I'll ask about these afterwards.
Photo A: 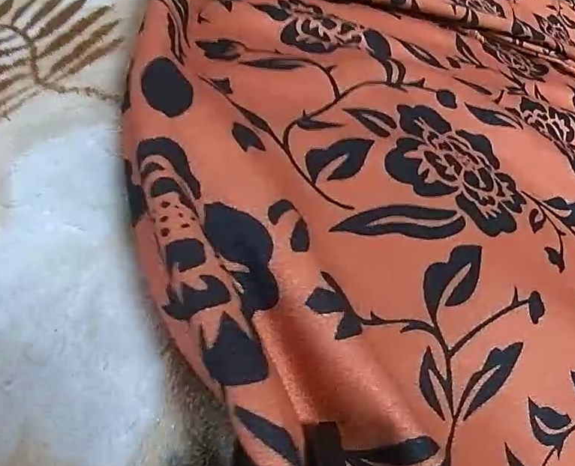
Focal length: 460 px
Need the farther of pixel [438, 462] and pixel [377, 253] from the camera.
pixel [377, 253]
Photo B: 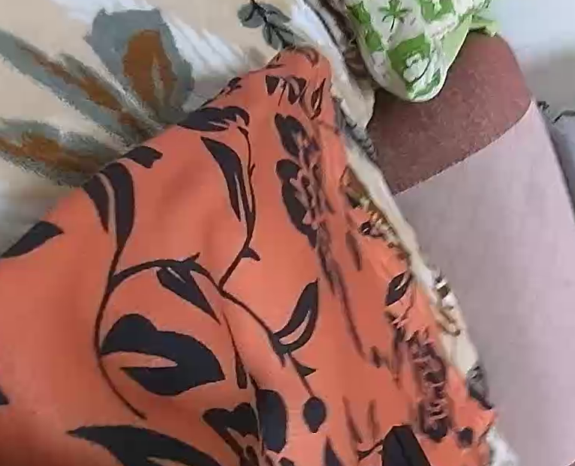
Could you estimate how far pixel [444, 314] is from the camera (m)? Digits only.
0.452
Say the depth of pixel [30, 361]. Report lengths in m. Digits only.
0.068
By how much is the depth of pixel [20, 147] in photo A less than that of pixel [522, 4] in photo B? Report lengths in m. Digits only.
0.460
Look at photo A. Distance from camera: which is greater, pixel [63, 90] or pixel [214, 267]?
pixel [63, 90]
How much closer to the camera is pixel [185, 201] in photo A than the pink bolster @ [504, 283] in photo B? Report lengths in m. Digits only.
0.400
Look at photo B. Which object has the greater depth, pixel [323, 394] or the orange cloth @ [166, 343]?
pixel [323, 394]
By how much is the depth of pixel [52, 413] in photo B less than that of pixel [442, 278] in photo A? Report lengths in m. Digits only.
0.082
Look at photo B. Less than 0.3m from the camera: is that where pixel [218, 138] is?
Yes.
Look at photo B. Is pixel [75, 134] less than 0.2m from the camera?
Yes.
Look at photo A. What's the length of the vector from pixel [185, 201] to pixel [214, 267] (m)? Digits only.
0.022
